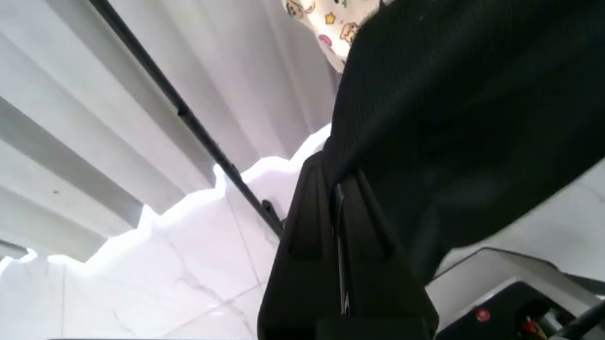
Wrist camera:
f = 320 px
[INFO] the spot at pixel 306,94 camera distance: 1.31m
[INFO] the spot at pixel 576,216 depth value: 1.03m
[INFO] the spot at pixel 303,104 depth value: 1.35m
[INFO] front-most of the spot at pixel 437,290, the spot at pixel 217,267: the spot at pixel 437,290
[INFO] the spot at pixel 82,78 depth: 0.90m
